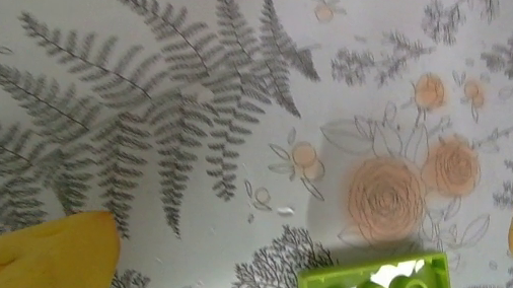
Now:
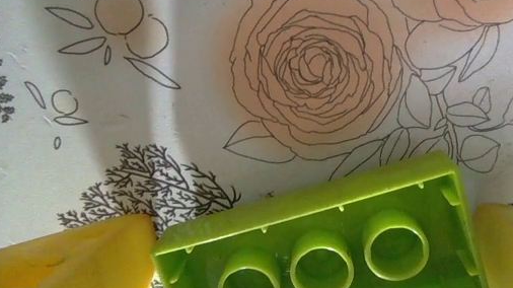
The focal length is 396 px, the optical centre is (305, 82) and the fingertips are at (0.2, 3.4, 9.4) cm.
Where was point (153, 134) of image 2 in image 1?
[303, 222]
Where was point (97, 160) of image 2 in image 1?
[269, 233]
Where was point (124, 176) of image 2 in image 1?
[281, 245]
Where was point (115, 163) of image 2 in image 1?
[279, 236]
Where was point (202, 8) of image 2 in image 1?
[341, 162]
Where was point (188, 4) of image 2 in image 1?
[336, 158]
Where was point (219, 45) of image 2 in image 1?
[345, 181]
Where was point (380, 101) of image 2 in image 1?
[412, 223]
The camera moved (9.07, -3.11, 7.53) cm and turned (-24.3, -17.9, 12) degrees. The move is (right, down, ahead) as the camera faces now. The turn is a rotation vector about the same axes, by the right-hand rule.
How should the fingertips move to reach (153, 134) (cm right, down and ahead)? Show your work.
Same point in image 1: (303, 222)
Lens distortion: small
Without the rotation = (303, 222) rotated by (24.3, 17.9, -12) degrees = (440, 35)
Parallax in x = 440 - 153 = 287 px
Pixels from centre = 440 - 305 = 135 px
Depth = (focal length * move right - pixels from centre * move ahead) / parallax = (396 * 9.07 - 135 * 7.53) / 287 = (3591.72 - 1016.55) / 287 = 2575.17 / 287 = 9.0 cm
Right of the camera = (x - centre x) * depth / focal length = (153 - 305) * 9.0 / 396 = -3.5 cm
Down from the camera = (y - centre y) * depth / focal length = (134 - 82) * 9.0 / 396 = 1.2 cm
Offset = (right, down, depth) - fingertips = (-3.5, 1.2, 9.0) - (0.2, 3.4, 9.4) = (-3.7, -2.2, -0.4) cm
Between the fingers? no
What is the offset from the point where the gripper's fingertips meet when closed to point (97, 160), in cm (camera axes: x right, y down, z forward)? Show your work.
Same point in image 1: (269, 233)
Lens distortion: small
Without the rotation = (269, 233) rotated by (24.3, 17.9, -12) degrees = (407, 51)
Parallax in x = 407 - 97 = 310 px
Pixels from centre = 407 - 305 = 102 px
Depth = (focal length * move right - pixels from centre * move ahead) / parallax = (396 * 9.07 - 102 * 7.53) / 310 = (3591.72 - 768.06) / 310 = 2823.66 / 310 = 9.1 cm
Right of the camera = (x - centre x) * depth / focal length = (97 - 305) * 9.1 / 396 = -4.8 cm
Down from the camera = (y - centre y) * depth / focal length = (160 - 82) * 9.1 / 396 = 1.8 cm
Offset = (right, down, depth) - fingertips = (-4.8, 1.8, 9.1) - (0.2, 3.4, 9.4) = (-5.0, -1.6, -0.3) cm
Between the fingers? maybe
